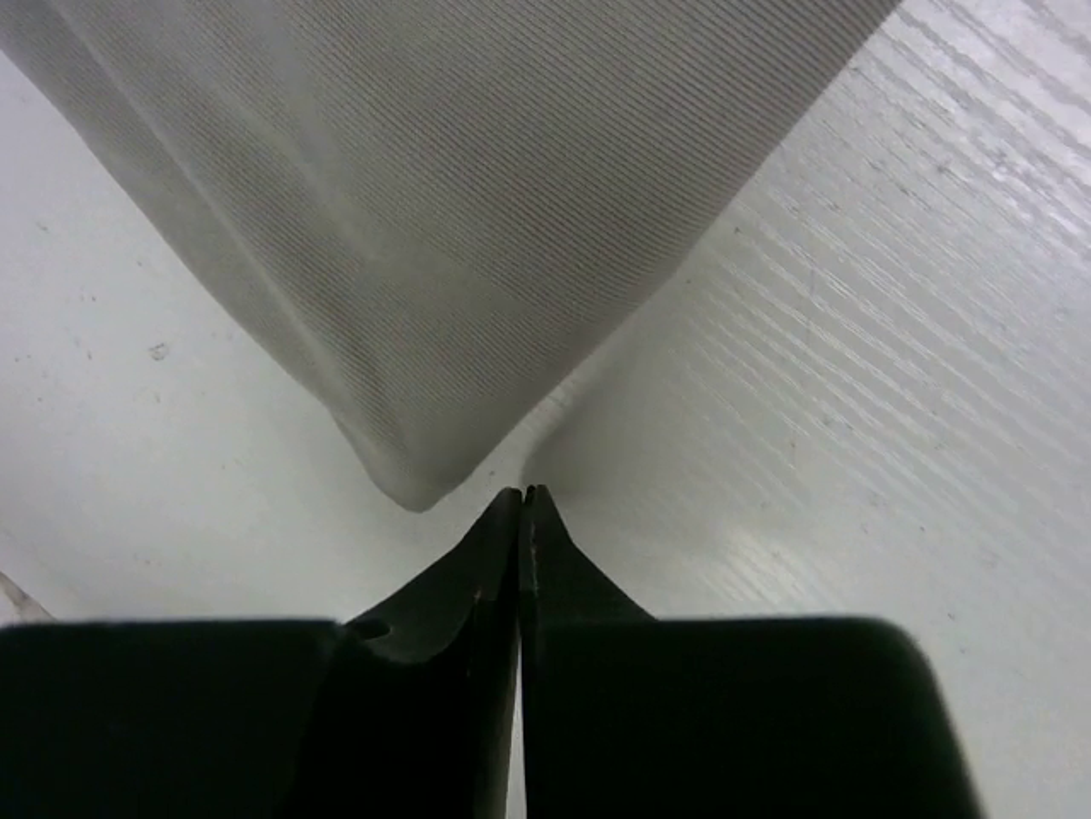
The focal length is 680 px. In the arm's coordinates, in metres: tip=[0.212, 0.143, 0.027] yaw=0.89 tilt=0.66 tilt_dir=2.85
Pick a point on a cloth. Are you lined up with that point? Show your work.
Cloth: pixel (430, 195)
Where the gripper would land if lowered vertically: (533, 492)
Offset right in the picture ≈ -0.018 m
Offset up in the picture ≈ 0.065 m
Picture right, in the arm's axes = (cos(yaw), sin(yaw)) = (cos(0.89), sin(0.89)) = (0.629, 0.777)
Picture up, in the arm's axes = (-sin(yaw), cos(yaw)) = (-0.777, 0.629)
Move = offset right * picture right + offset up * picture up = -0.018 * (0.629, 0.777) + 0.065 * (-0.777, 0.629) = (-0.062, 0.027) m
New position = tip + move = (0.212, 0.143) + (-0.062, 0.027) = (0.150, 0.170) m
Distance to move = sqrt((-0.062)^2 + 0.027^2) = 0.068 m
Lined up (within 0.02 m)? 0.068 >= 0.02, so no
